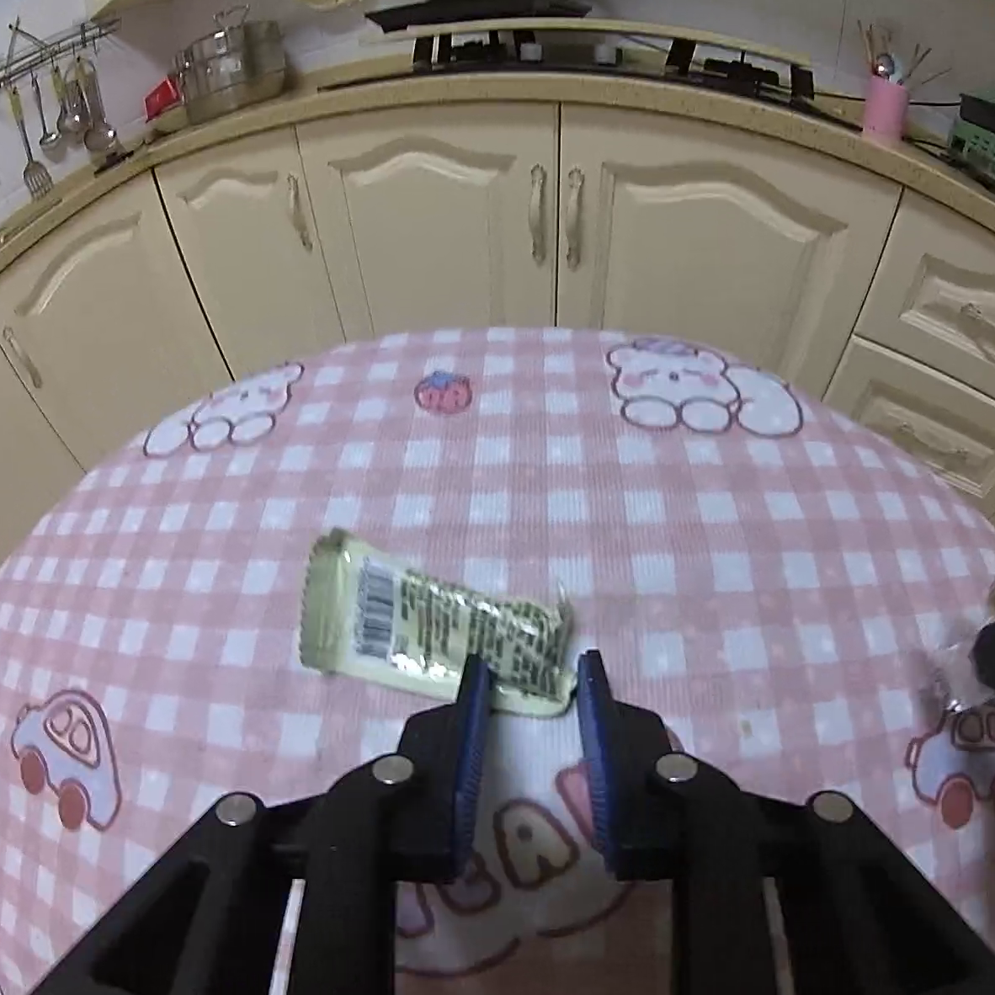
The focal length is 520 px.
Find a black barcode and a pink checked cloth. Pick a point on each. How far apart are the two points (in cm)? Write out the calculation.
Black barcode: at (377, 586), depth ≈ 12.9 cm
Pink checked cloth: at (765, 571), depth ≈ 14.5 cm
Gap in the image plane ≈ 11.0 cm
Depth gap = 14.5 − 12.9 = 1.6 cm
Straight-line distance = √(gap in the image plane² + depth gap²) = √(11.0² + 1.6²) = 11.1 cm
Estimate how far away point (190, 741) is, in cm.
11.6
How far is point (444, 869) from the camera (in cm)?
6.4
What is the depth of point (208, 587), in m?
0.144
